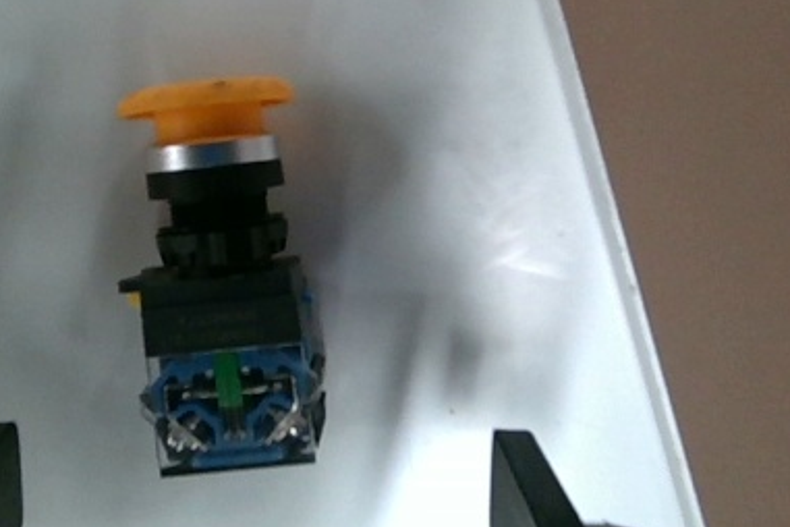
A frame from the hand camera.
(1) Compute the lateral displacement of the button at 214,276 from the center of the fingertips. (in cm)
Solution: 1.0 centimeters left
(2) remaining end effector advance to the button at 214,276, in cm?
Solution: 0.6 centimeters
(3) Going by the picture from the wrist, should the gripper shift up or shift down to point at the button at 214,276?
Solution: up
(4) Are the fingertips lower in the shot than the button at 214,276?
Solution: yes
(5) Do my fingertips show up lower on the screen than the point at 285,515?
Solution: no
